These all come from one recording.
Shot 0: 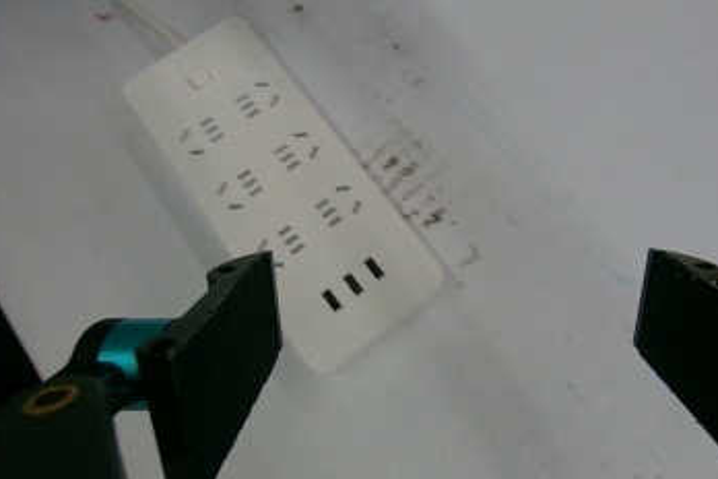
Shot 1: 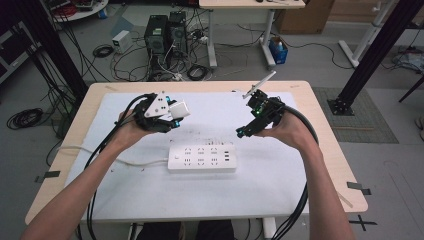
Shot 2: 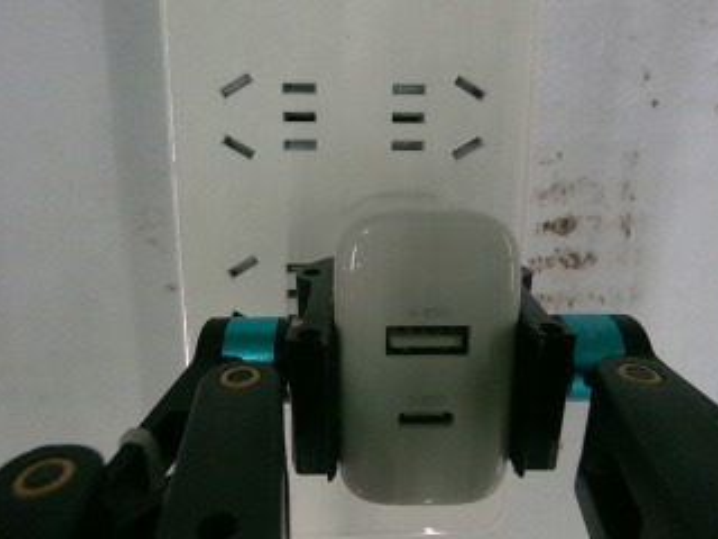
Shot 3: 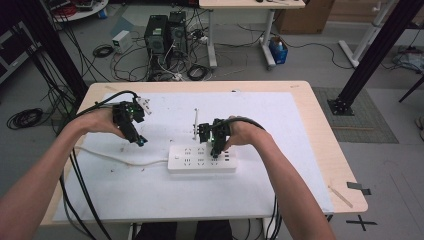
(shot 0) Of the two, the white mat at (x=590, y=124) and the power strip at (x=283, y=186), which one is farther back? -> white mat
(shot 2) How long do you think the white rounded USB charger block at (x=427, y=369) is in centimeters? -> 5.2
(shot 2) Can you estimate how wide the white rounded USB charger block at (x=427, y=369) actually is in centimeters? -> 3.0
